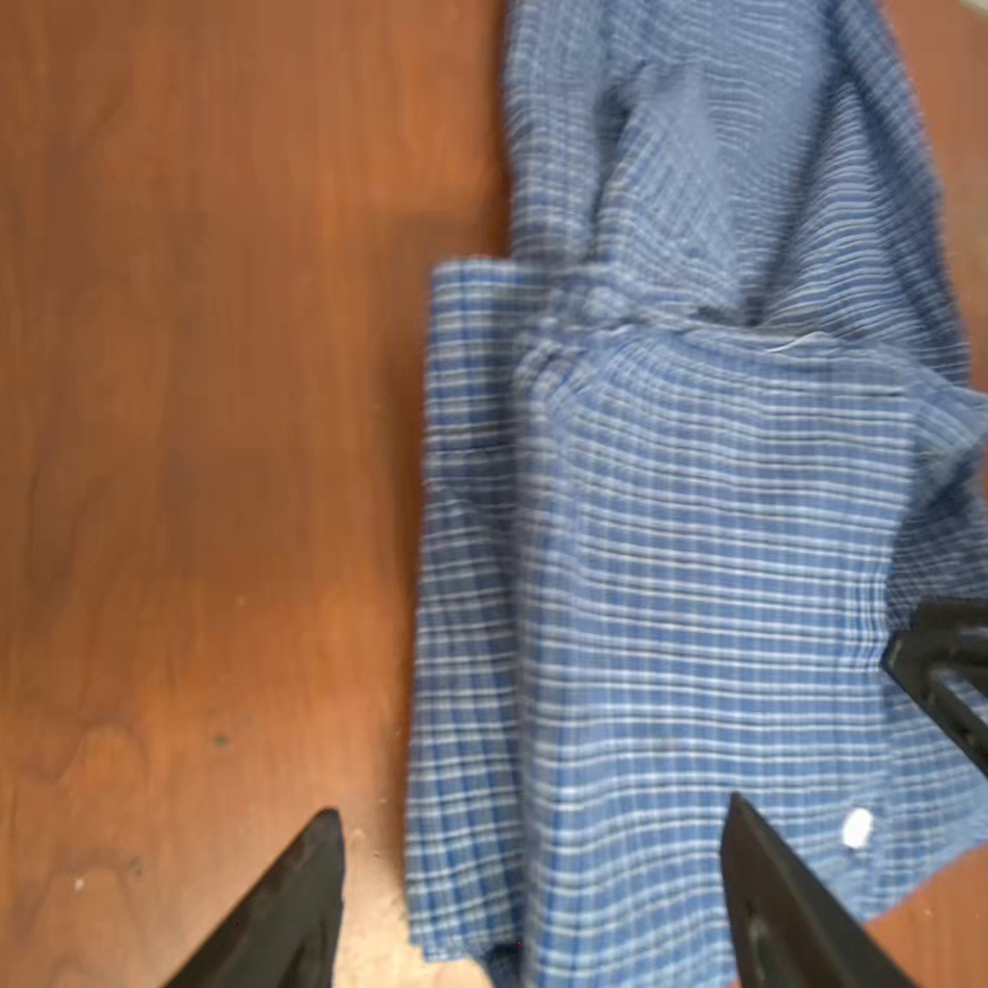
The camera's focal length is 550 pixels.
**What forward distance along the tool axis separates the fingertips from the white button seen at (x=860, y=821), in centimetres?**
7.7

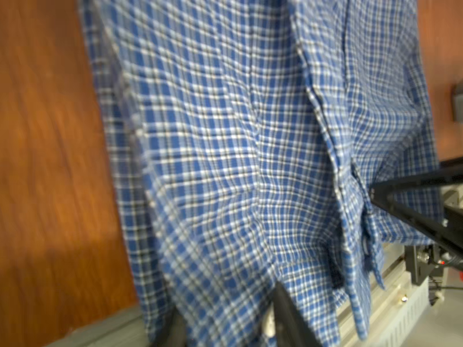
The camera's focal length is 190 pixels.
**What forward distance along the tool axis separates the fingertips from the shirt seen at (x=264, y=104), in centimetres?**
4.5

